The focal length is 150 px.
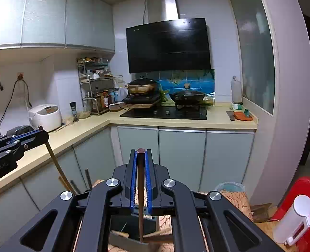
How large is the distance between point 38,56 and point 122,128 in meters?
1.03

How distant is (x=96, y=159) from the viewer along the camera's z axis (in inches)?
43.50

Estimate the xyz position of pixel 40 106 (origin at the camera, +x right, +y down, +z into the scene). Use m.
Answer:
(-0.937, -0.148, 0.938)

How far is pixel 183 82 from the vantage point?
1499mm

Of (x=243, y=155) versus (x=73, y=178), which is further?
(x=243, y=155)

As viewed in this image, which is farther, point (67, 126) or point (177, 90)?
point (177, 90)

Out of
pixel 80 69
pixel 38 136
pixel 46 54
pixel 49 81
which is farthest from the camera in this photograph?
pixel 80 69

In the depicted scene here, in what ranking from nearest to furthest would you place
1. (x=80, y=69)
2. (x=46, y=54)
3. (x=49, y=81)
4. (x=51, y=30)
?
(x=51, y=30)
(x=46, y=54)
(x=49, y=81)
(x=80, y=69)

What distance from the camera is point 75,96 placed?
51.24 inches

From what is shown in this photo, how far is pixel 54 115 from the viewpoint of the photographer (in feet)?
3.22

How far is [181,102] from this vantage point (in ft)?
4.04

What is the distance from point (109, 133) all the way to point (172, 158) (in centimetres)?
59.7

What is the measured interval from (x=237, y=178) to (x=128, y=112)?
1.19 m

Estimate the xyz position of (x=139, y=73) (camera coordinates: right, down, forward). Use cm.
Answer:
(-16.9, -59.7, 159.5)

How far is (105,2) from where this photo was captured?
1.23 metres

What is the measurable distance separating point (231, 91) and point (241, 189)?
37.77 inches

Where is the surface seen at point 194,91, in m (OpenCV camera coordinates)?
(0.337, -0.285, 1.188)

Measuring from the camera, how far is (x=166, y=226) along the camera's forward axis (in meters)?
0.40

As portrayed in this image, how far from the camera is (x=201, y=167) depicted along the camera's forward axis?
3.703ft

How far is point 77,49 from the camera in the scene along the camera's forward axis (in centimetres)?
105.0

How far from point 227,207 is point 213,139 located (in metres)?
1.04

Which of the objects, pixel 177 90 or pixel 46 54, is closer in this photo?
pixel 46 54

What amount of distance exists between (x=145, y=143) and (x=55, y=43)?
1.10 m
